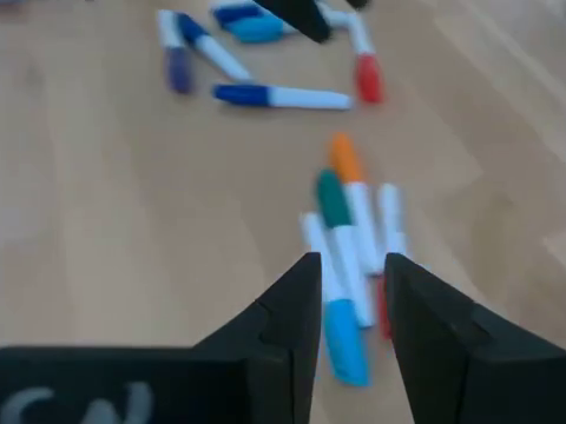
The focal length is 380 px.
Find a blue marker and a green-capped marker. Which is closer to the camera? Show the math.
Blue marker: pixel (269, 95), depth ≈ 24.7 cm
Green-capped marker: pixel (329, 192), depth ≈ 21.1 cm
Compare the depths: 21.1 < 24.7
Closer to the camera: green-capped marker
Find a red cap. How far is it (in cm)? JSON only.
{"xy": [366, 72], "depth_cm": 25.7}
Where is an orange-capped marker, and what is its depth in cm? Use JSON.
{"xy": [346, 163], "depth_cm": 22.0}
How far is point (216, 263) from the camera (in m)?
0.202
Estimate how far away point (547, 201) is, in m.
0.220
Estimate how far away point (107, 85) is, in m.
0.265
